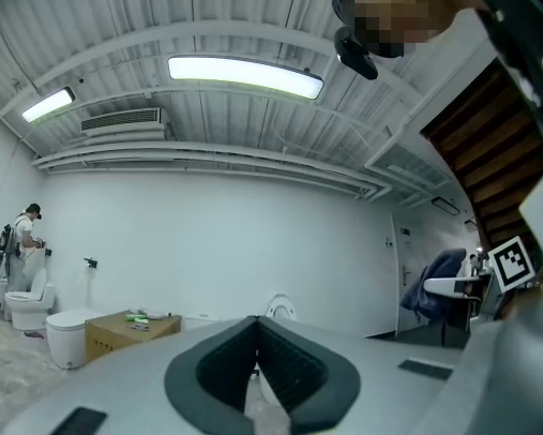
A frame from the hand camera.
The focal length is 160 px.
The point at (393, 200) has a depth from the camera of 276.6 cm.
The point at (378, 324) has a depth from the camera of 187.6 cm.
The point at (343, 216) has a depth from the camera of 232.9 cm.
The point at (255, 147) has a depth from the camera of 215.3 cm.
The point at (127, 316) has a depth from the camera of 92.2 cm.
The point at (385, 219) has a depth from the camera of 255.2 cm.
